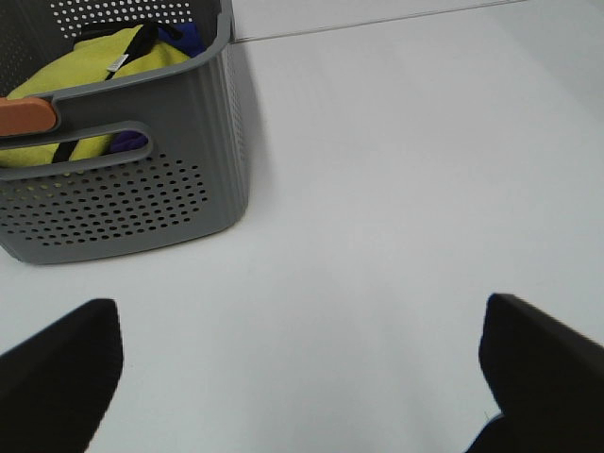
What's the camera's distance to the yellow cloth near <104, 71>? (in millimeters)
Looks like 457 millimeters.

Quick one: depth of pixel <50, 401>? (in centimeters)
The camera is 9 centimeters from pixel <50, 401>.

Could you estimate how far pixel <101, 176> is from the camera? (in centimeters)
Looks like 35 centimeters.

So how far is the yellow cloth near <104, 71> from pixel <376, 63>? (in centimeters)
My estimate is 33 centimeters.

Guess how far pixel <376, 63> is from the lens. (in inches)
That's 24 inches.

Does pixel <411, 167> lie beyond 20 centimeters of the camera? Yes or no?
yes

